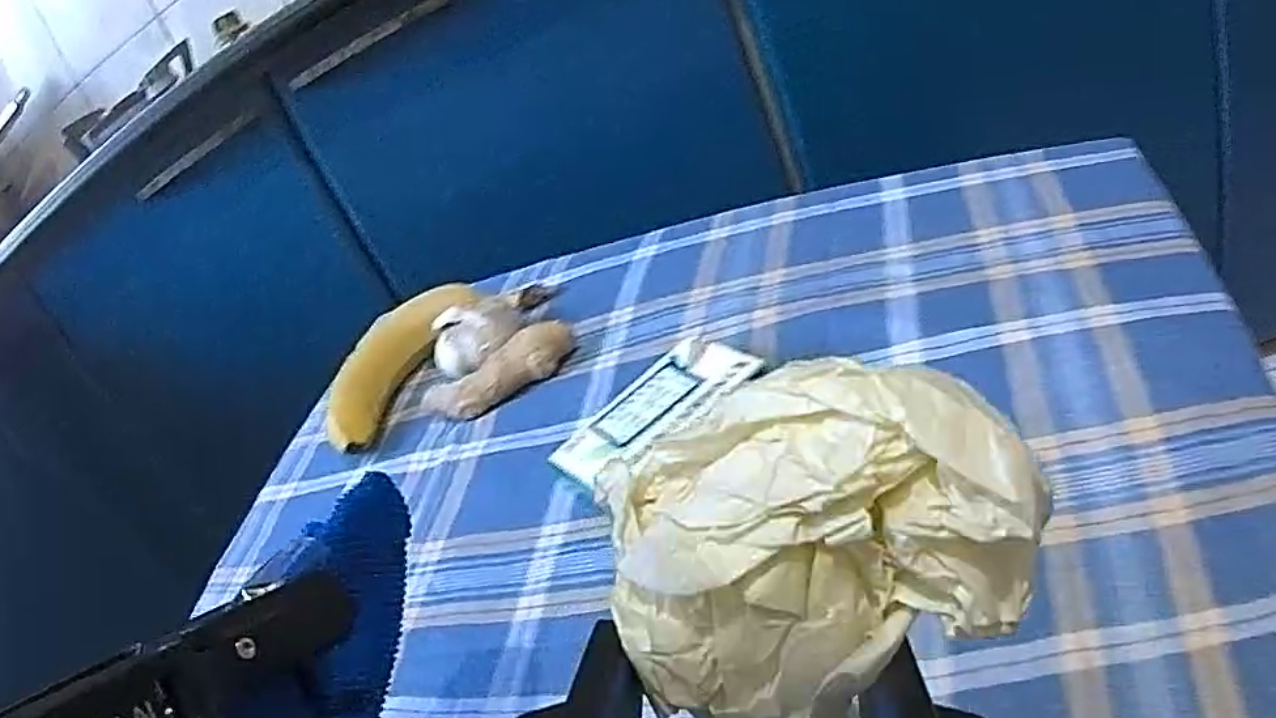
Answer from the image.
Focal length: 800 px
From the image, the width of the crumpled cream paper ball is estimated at 41 mm.
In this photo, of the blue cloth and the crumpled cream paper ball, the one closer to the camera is the crumpled cream paper ball.
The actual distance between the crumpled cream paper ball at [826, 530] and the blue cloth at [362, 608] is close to 152 mm.
